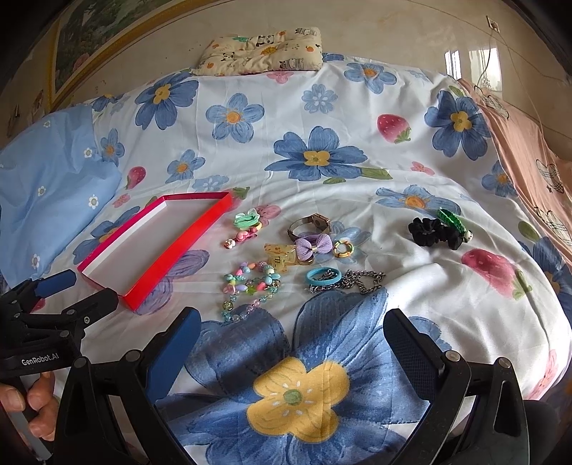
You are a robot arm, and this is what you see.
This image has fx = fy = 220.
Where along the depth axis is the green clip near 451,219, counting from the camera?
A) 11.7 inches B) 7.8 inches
A
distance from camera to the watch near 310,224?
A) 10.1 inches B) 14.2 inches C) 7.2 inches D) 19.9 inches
B
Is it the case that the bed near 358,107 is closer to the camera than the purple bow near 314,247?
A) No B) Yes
A
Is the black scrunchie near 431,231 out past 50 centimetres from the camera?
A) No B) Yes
A
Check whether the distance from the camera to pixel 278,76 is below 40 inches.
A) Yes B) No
A
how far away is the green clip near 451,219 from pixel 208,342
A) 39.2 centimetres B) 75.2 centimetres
A
